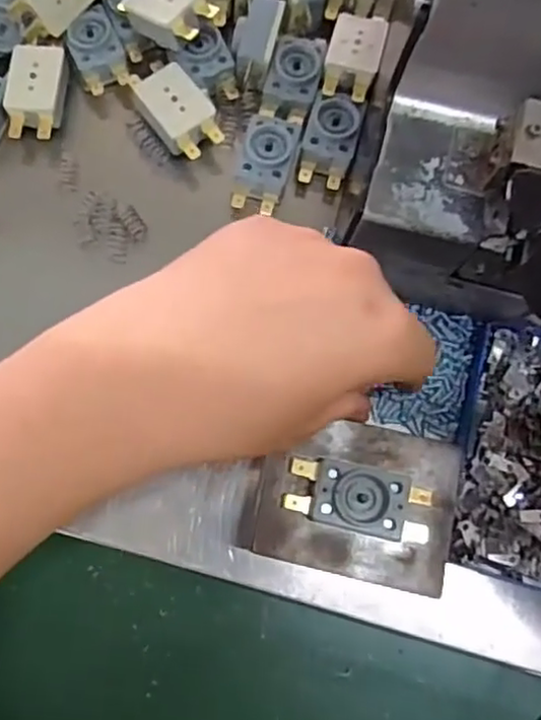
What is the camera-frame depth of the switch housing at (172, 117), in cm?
33.7
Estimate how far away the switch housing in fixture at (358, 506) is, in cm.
27.2
